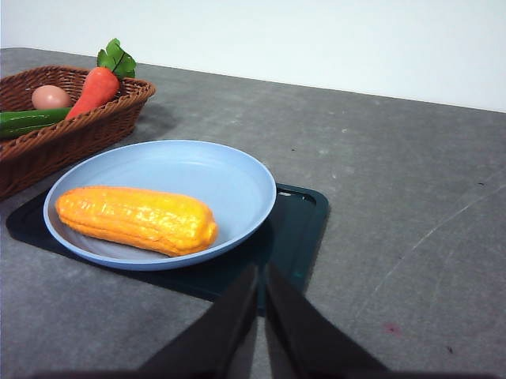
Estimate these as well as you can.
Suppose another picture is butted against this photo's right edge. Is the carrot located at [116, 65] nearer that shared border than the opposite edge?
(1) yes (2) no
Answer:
2
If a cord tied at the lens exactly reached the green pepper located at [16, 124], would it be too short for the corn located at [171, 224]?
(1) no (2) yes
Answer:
1
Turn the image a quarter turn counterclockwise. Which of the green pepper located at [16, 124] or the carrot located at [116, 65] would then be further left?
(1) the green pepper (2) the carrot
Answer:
2
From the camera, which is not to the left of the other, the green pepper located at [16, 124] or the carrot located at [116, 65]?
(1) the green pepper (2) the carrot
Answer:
2
